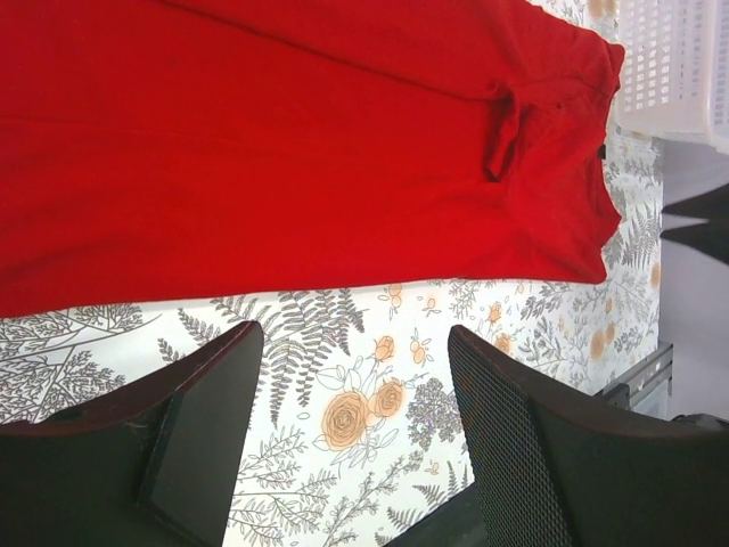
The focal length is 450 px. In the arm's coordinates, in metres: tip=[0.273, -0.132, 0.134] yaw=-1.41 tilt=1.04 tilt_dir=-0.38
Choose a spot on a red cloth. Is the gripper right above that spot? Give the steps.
Red cloth: pixel (198, 147)
Where the gripper would land: (208, 302)
Offset right in the image ≈ -0.007 m
Offset up in the image ≈ 0.080 m
Image right, in the arm's axes = (cos(yaw), sin(yaw)) = (cos(-1.41), sin(-1.41)) = (0.160, -0.987)
Image up, in the arm's axes = (-sin(yaw), cos(yaw)) = (0.987, 0.160)
Move = offset right × image right + offset up × image up = -0.007 × (0.160, -0.987) + 0.080 × (0.987, 0.160) = (0.078, 0.020) m
Target = tip + move = (0.273, -0.132) + (0.078, 0.020) = (0.351, -0.112) m
Distance to move = √(0.078² + 0.020²) = 0.081 m
Lined up (within 0.02 m)? 0.081 ≥ 0.02, so no
